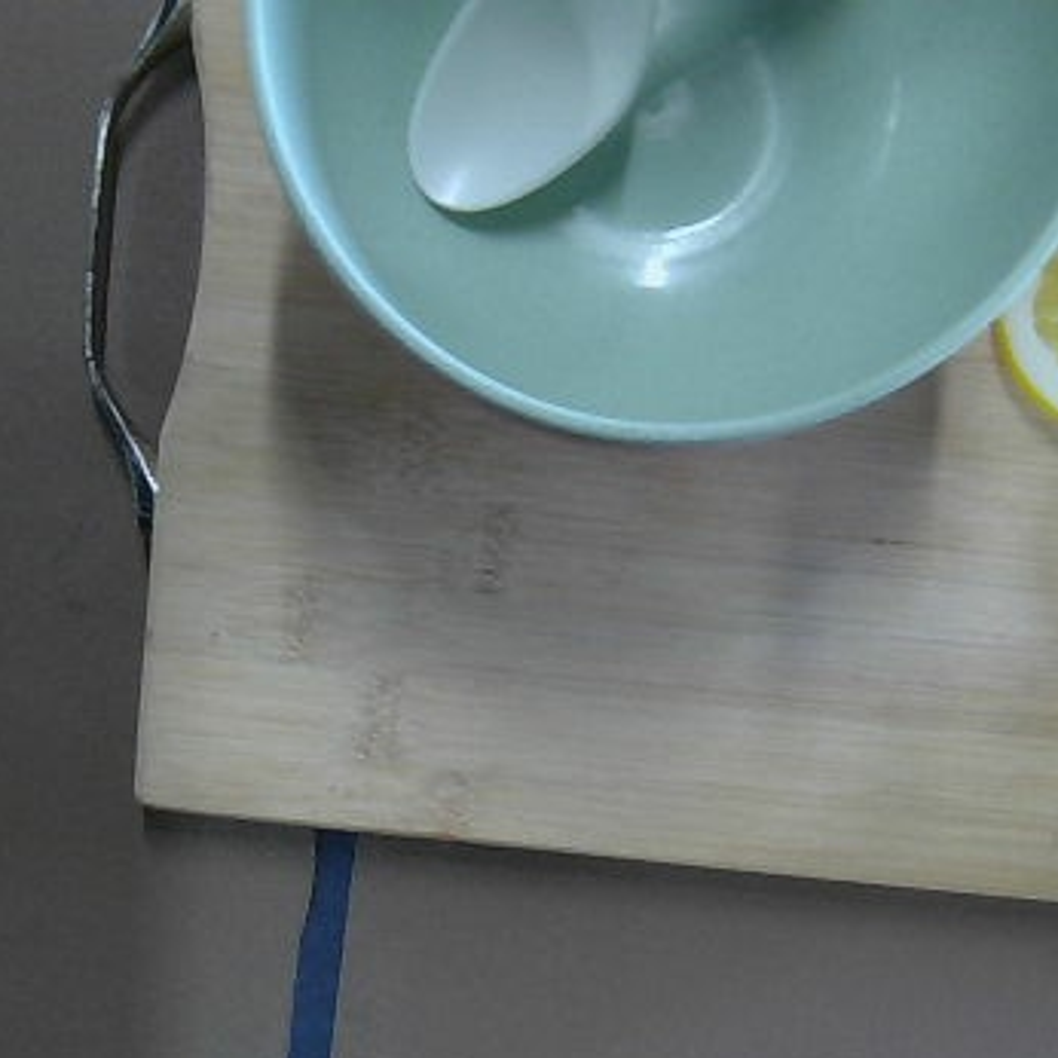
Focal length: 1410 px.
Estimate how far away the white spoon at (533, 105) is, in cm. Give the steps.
Physical span ≈ 3.9 cm
Endpoints: (414, 105), (631, 105)
Span in pixels = 631 - 414 = 217 px
Depth = focal length × physical span / span in pixels = 1410 × 3.9 / 217 = 25.3 cm
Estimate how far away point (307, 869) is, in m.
0.32
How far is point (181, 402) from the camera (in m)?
0.29
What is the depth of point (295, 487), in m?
0.29
